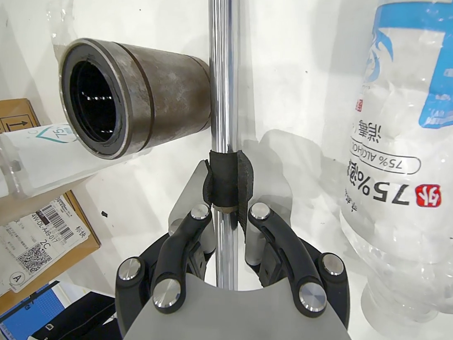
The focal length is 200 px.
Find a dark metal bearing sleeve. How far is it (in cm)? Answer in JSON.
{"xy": [127, 99], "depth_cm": 8.0}
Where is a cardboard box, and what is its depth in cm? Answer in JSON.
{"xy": [16, 110], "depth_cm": 25.4}
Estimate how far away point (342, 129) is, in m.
0.107
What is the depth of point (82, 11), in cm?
16.4
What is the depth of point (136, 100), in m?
0.083
